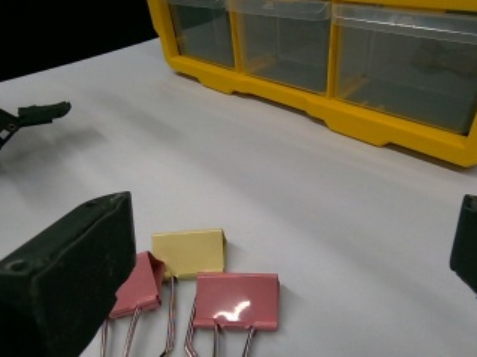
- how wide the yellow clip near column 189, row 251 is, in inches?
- 1.0 in
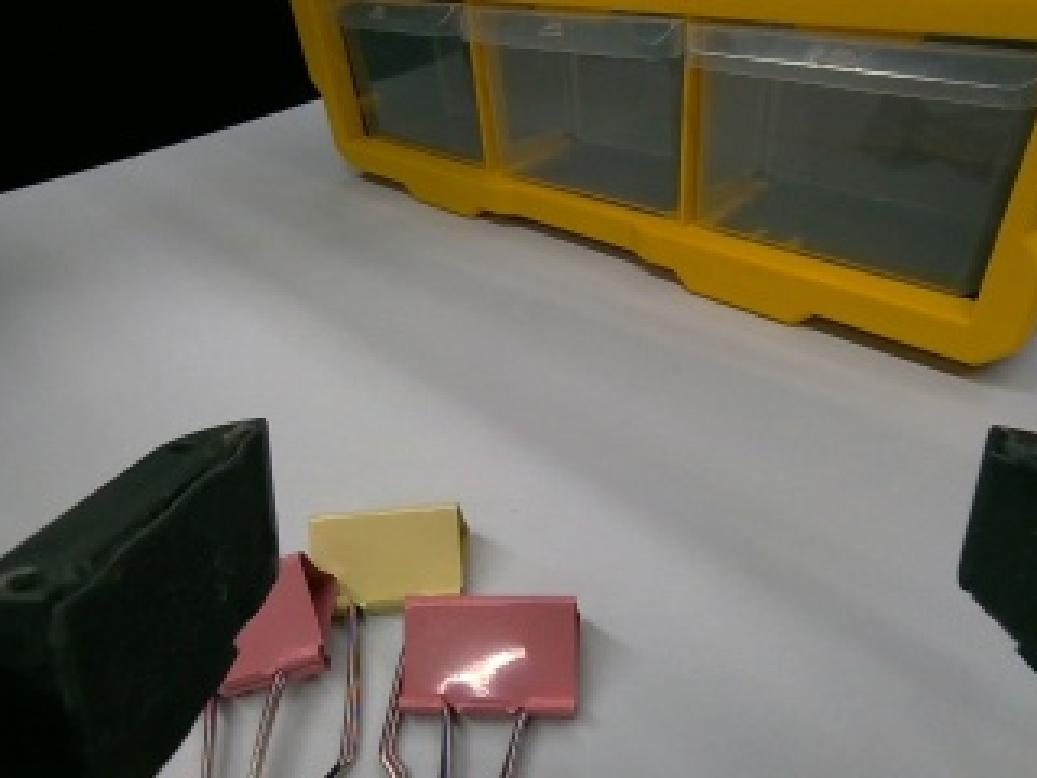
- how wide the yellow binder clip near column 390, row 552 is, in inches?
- 1.1 in
